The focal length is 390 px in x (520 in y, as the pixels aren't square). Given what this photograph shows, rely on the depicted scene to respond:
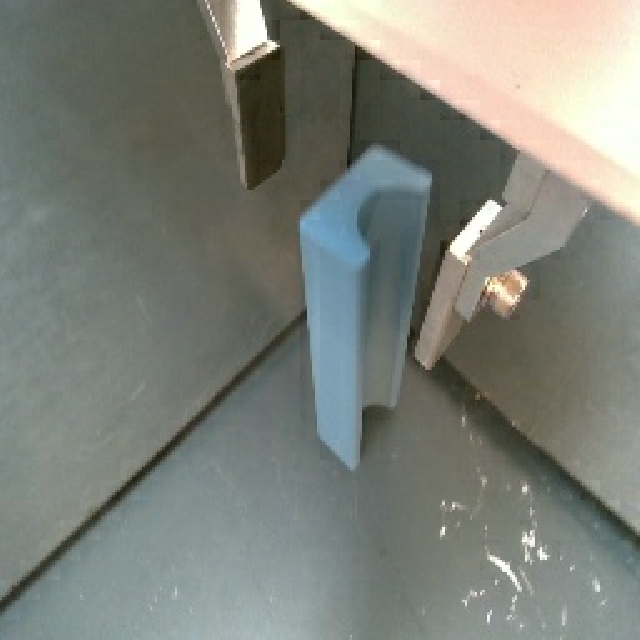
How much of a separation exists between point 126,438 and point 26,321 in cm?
5.5

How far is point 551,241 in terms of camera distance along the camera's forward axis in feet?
0.29

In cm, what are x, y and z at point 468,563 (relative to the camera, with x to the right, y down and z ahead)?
(6.4, 7.4, 15.9)

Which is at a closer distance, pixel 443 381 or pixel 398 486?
pixel 398 486

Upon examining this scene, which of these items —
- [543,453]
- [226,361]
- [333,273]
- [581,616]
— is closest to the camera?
[333,273]

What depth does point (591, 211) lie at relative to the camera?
16.4 cm

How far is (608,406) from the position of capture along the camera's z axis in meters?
0.16

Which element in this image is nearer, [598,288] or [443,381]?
[598,288]

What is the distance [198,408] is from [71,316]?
6.4 cm

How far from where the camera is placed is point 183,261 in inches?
7.44

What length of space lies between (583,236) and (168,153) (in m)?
0.19

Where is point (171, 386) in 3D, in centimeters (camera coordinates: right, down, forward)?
(-6.8, 2.3, 18.7)

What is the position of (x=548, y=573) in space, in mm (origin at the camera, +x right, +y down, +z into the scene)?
(95, 76, 156)

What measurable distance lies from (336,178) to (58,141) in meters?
0.14

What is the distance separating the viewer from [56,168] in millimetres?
164

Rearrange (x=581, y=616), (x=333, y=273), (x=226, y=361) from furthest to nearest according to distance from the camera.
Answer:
1. (x=226, y=361)
2. (x=581, y=616)
3. (x=333, y=273)

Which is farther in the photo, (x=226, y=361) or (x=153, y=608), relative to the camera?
(x=226, y=361)

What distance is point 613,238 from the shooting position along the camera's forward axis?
15.9 cm

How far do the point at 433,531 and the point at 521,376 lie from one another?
0.07 meters

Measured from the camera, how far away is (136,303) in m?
0.18

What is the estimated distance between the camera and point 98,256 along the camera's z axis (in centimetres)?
17.2

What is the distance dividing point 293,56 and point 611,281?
6.78 inches

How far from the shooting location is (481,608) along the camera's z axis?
152mm
